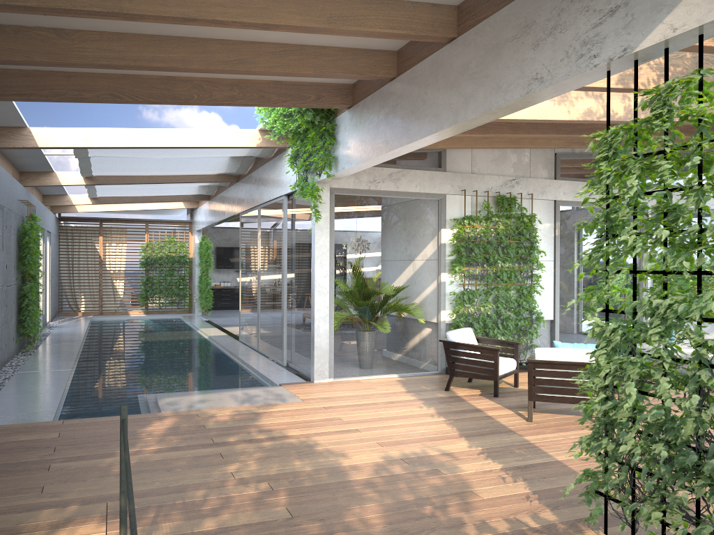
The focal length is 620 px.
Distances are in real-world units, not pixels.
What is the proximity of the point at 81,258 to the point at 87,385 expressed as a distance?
40.8ft

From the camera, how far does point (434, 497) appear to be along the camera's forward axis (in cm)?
421

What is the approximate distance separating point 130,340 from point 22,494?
384 inches

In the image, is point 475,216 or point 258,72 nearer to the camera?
point 258,72

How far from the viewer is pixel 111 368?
9.98 meters

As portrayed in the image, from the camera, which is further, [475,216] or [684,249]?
[475,216]

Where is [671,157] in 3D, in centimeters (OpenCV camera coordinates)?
(159, -56, 313)

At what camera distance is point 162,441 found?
5.52 metres

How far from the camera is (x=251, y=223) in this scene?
39.9 ft

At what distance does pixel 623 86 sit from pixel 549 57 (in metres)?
2.25

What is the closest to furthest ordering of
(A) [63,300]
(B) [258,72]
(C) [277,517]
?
(C) [277,517] → (B) [258,72] → (A) [63,300]

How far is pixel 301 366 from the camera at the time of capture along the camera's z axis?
9230 mm

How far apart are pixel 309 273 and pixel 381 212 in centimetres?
134

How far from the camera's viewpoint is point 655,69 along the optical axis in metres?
5.86

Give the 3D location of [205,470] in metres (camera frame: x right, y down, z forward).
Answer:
(-1.16, 1.56, 4.74)

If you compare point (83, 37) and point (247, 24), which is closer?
point (247, 24)

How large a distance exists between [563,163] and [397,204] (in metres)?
3.04

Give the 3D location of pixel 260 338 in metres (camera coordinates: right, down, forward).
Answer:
(-1.78, 1.32, 11.39)

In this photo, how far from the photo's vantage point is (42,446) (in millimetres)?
5331

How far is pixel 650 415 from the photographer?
10.1ft

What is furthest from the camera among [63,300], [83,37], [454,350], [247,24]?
[63,300]

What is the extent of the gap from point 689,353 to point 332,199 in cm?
553

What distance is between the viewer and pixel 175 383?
8.71 metres
